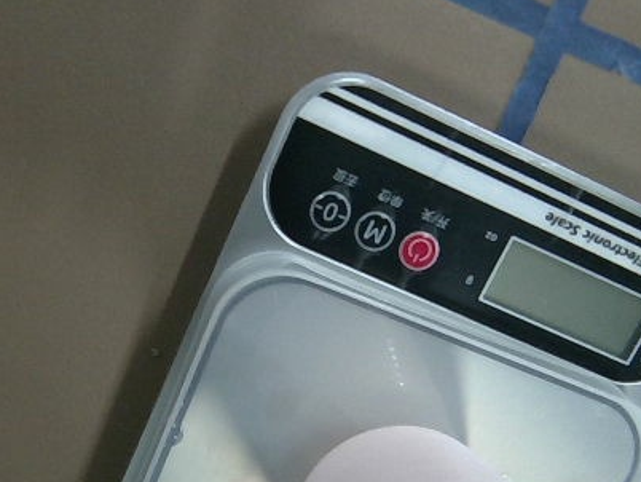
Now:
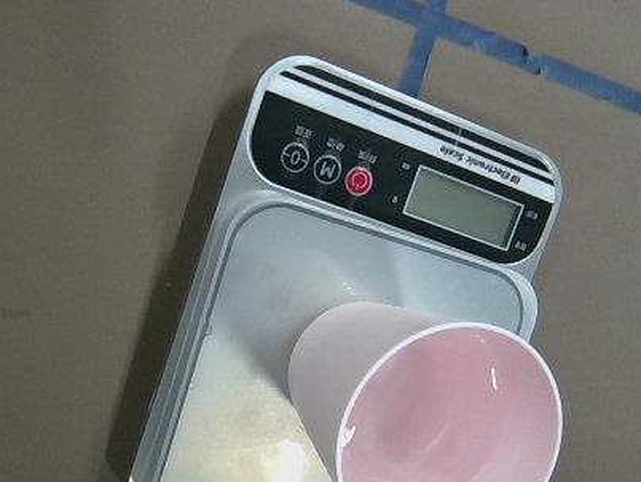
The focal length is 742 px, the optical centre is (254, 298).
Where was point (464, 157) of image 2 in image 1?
[581, 230]
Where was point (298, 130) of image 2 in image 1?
[339, 174]
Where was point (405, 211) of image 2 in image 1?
[483, 297]
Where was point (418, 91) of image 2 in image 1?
[528, 128]
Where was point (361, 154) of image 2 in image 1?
[426, 214]
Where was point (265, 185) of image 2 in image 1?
[283, 246]
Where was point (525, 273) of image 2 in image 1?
out of view
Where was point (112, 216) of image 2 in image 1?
[86, 260]
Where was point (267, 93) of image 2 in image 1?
[298, 121]
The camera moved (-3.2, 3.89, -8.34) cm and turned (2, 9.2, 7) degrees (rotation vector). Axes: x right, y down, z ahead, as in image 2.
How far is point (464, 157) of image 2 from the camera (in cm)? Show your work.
Match in image 1: (581, 230)
Lens distortion: small
With the camera's turn undone = (581, 230) rotated by (-2, -9.2, -7) degrees = (438, 229)
Disparity in y = 229 − 157 = 72 px
Pixels from centre = 229 − 298 = -69 px
Depth = (focal length × move down − pixels from centre × move ahead) ÷ disparity = (742 × 3.89 − (-69) × (-8.34)) ÷ 72 = (2886.38 − 575.46) ÷ 72 = 2310.92 ÷ 72 = 32.1 cm
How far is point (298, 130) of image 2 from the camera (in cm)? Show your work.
Match in image 1: (339, 174)
Lens distortion: small
With the camera's turn undone = (339, 174) rotated by (-2, -9.2, -7) degrees = (206, 199)
Disparity in x = 206 − 298 = -92 px
Pixels from centre = 206 − 254 = -48 px
Depth = (focal length × move right − pixels from centre × move ahead) ÷ disparity = (742 × (-3.2) − (-48) × (-8.34)) ÷ (-92) = (-2374.4 − 400.32) ÷ (-92) = -2774.72 ÷ (-92) = 30.2 cm
